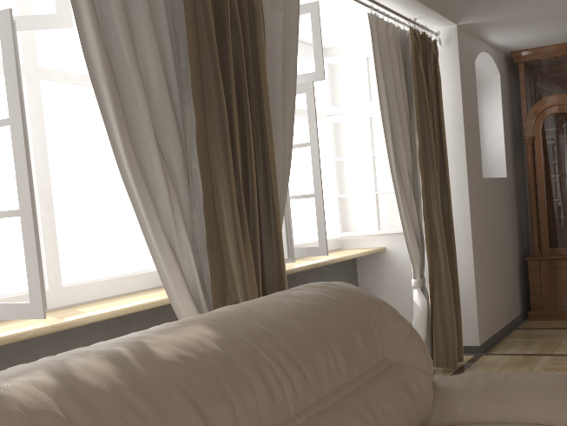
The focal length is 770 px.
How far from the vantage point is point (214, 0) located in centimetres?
290

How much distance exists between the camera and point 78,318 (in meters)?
2.92

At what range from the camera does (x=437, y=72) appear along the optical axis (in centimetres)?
517

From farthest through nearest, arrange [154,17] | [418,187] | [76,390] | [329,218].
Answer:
[329,218]
[418,187]
[154,17]
[76,390]

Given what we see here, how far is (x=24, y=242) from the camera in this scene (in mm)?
2345

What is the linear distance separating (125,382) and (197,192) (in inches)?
60.1

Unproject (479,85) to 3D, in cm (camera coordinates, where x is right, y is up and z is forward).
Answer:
(165, 107, 648)

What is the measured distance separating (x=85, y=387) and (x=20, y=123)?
120 cm

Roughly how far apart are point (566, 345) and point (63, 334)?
3683 millimetres

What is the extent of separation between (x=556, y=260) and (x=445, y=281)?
2.02 metres

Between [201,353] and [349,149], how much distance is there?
4253mm

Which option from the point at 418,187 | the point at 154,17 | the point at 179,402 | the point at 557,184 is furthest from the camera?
the point at 557,184

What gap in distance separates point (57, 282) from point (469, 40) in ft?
11.8

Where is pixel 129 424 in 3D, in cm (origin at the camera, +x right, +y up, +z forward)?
(-27, -37, 133)

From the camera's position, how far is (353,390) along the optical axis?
200cm

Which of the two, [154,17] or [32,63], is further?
[32,63]

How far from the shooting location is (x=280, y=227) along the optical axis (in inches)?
122

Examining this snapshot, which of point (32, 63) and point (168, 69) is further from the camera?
point (32, 63)

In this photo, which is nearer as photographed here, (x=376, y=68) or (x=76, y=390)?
(x=76, y=390)

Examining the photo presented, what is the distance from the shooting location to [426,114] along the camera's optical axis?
4.84 m

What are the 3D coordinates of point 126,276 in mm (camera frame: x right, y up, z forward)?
(-747, -305, 3696)

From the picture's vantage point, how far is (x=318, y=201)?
13.4ft

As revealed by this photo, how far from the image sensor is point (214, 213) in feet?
9.14
